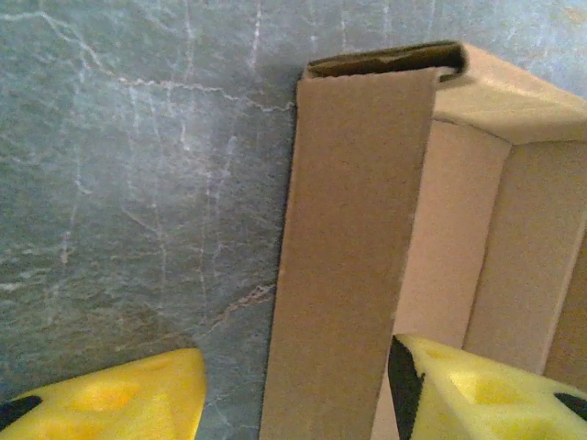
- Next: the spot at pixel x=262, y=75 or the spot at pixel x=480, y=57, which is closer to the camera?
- the spot at pixel x=480, y=57
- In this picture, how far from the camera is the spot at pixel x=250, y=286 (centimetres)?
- approximately 9.9 cm
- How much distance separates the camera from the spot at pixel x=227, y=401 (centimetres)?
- approximately 10.4 cm
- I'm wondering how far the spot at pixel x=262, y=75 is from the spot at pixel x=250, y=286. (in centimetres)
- approximately 5.4 cm
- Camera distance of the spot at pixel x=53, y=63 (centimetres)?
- approximately 6.0 cm
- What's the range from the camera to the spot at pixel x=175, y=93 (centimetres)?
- approximately 7.4 cm
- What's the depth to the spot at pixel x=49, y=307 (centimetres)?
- approximately 6.9 cm
